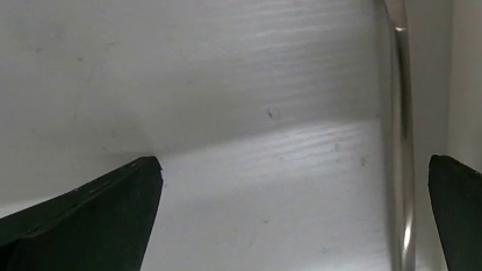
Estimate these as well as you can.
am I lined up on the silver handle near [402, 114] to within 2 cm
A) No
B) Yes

A

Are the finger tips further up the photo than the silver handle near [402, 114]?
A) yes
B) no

B

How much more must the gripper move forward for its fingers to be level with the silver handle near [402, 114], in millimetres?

21 mm

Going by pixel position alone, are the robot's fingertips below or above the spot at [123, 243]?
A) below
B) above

B

